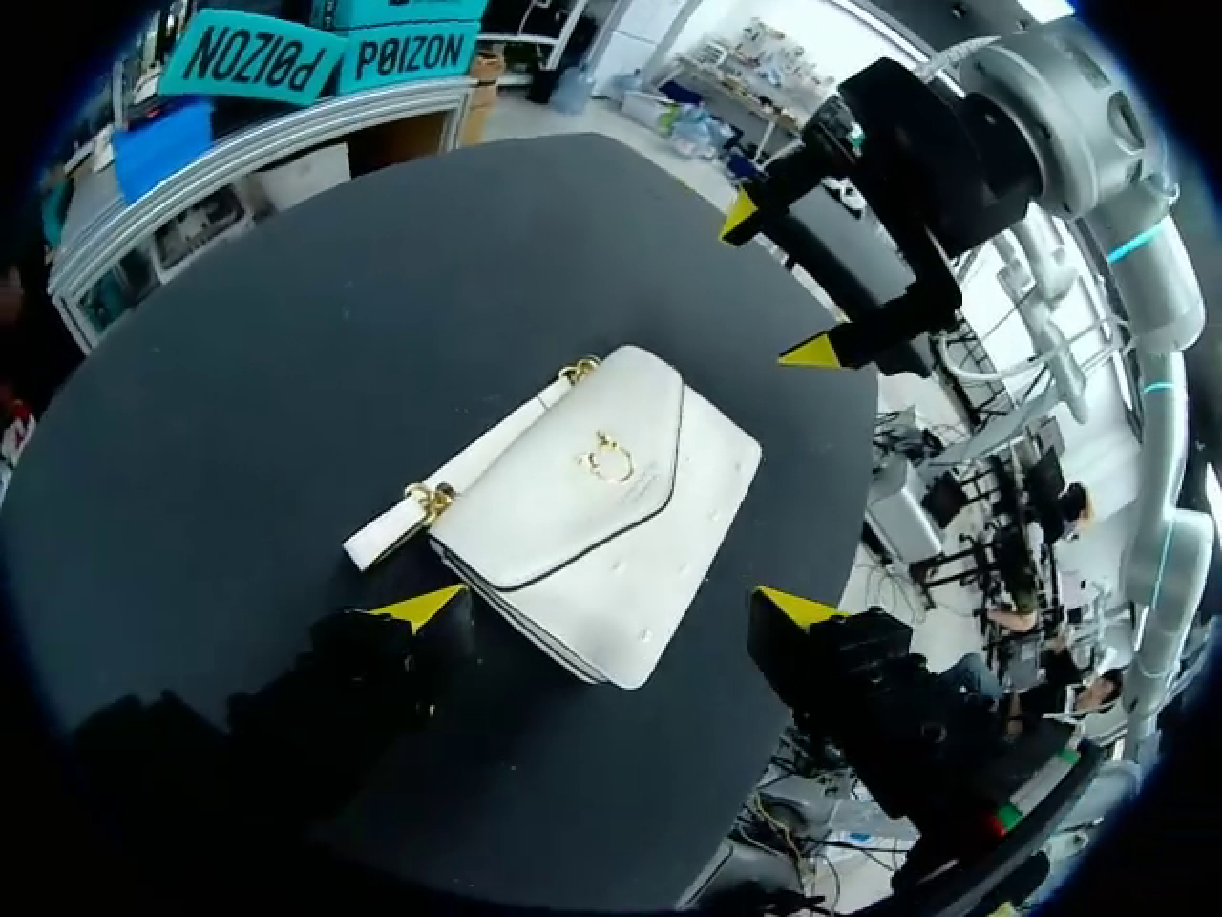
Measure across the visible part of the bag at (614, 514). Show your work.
Actual size ≈ 17.4 cm
Edge pixels: (472, 443), (711, 563)
Size in pixels = √((711 - 472)² + (563 - 443)²) = 267 px
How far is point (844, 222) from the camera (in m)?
1.174
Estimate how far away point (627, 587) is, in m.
0.211
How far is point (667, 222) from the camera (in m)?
0.514
